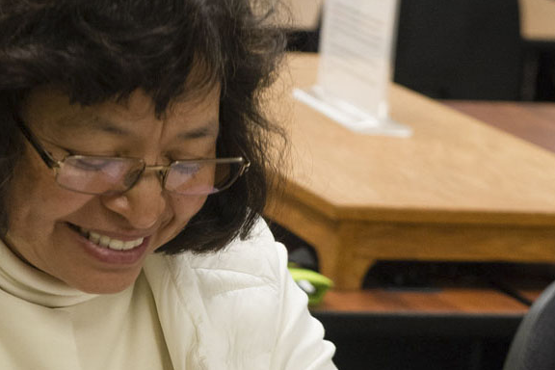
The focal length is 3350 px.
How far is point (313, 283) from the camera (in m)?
3.547
